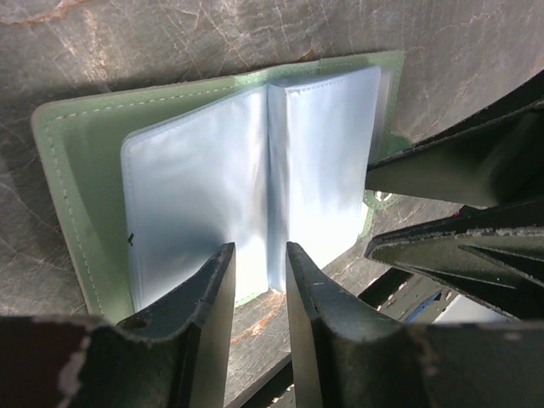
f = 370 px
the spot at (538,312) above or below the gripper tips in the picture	below
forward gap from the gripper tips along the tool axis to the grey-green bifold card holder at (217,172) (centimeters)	1.2
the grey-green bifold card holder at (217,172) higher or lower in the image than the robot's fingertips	higher
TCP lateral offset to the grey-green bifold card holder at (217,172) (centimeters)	1.5 left
